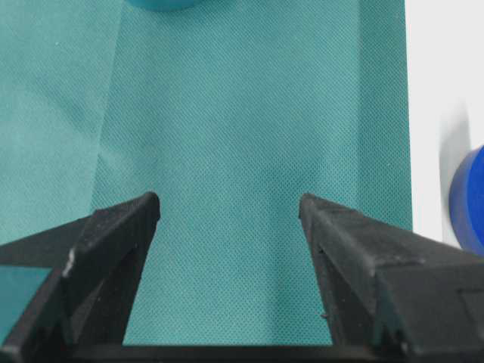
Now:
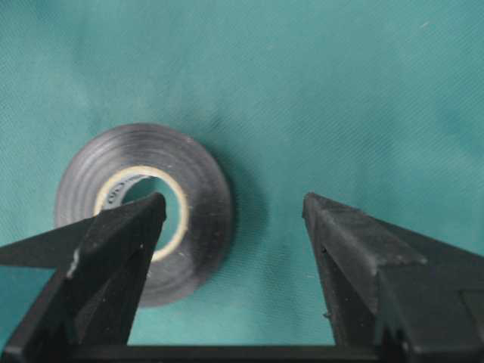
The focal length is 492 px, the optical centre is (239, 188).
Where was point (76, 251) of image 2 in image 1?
on the gripper
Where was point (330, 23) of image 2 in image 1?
out of view
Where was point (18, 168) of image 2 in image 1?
out of view
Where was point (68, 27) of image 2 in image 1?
out of view
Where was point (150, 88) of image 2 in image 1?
out of view
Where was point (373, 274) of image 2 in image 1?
on the gripper
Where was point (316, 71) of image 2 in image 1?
out of view
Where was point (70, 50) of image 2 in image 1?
out of view
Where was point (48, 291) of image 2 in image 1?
on the gripper
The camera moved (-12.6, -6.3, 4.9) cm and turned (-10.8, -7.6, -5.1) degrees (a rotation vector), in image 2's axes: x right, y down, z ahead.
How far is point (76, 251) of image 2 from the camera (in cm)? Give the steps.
In image 1: it moves with the camera, so can't triangulate
Depth: about 9.8 cm
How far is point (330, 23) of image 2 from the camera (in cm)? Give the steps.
In image 1: out of view, so can't triangulate
Depth: about 20.1 cm
